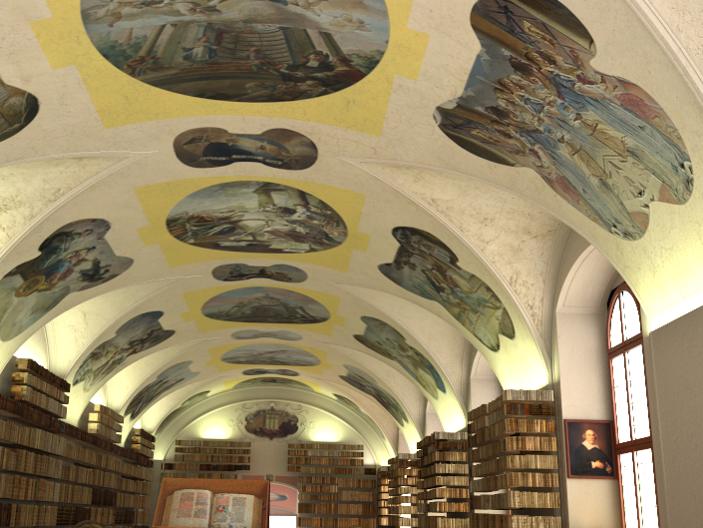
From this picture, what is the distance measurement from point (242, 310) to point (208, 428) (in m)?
15.7

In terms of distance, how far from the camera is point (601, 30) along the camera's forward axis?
9060 millimetres

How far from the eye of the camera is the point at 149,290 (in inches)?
880

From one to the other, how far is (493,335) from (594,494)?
4.12 metres

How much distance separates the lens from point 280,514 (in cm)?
4223

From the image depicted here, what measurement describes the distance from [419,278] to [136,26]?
390 inches

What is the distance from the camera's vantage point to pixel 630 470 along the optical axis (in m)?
15.0

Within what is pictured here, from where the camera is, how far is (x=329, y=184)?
16024 mm

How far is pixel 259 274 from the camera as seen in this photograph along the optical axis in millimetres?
22579

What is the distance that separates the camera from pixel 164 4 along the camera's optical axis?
10.5m

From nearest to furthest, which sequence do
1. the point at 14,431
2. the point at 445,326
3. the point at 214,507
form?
the point at 214,507 < the point at 14,431 < the point at 445,326

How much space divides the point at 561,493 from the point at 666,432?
4838 mm

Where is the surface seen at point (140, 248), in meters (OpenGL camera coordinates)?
(-4.57, 0.34, -18.92)

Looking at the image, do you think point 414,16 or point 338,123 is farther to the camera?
point 338,123

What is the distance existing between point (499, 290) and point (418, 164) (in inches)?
146

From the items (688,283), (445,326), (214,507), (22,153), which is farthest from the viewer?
(445,326)

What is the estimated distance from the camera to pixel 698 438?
1040 cm

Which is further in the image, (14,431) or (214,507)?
(14,431)

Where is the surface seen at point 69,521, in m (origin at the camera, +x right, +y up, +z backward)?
(-7.53, -6.86, -23.41)

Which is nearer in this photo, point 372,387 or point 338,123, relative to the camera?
point 338,123

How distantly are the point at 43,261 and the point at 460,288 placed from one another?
8310mm

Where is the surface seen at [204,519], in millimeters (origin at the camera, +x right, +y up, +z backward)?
(-1618, -2813, -9755)

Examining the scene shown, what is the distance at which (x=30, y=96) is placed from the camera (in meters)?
11.8
